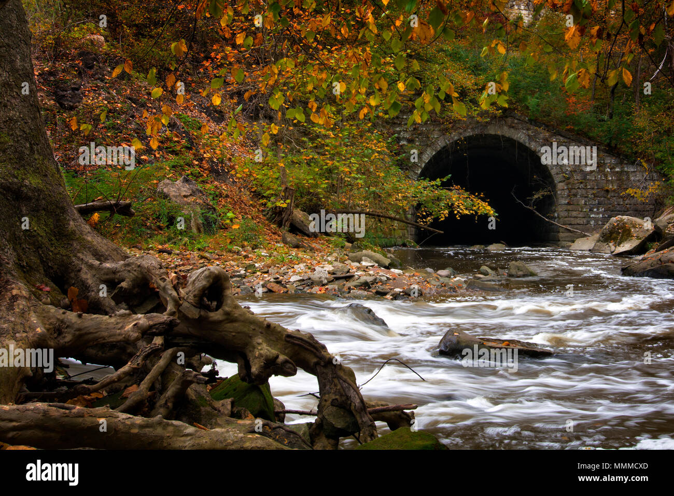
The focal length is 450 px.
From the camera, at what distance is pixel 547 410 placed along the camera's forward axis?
159 inches

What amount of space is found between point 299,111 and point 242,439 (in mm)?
2564

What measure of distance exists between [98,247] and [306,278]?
627 centimetres

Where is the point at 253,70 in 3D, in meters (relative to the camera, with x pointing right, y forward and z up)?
(-2.32, 12.52, 4.95)

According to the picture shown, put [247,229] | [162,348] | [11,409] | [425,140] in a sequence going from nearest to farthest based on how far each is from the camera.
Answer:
1. [11,409]
2. [162,348]
3. [247,229]
4. [425,140]

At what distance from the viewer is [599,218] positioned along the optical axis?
828 inches

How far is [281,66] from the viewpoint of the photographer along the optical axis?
3713 mm

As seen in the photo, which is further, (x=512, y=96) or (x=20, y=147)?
(x=512, y=96)

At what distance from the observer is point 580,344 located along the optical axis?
20.2 feet

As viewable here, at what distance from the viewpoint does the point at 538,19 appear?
27594 mm

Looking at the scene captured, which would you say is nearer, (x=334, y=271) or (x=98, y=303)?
(x=98, y=303)

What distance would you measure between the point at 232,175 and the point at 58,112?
4870 mm

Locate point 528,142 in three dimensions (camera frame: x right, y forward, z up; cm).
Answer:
(915, 2147, 501)

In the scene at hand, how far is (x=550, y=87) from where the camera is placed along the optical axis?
2231 centimetres

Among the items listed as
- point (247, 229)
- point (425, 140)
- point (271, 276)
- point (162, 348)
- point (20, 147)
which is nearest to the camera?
point (162, 348)

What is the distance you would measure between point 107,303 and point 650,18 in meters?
5.48

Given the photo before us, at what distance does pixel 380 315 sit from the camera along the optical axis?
784 cm

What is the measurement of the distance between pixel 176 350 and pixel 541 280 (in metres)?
11.0

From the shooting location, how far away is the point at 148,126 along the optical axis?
3449 millimetres

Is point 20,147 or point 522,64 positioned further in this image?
point 522,64

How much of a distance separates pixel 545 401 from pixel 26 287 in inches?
171

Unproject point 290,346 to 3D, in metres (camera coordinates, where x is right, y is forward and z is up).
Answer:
(-0.30, 2.90, -0.64)

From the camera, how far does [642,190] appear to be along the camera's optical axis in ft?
66.5
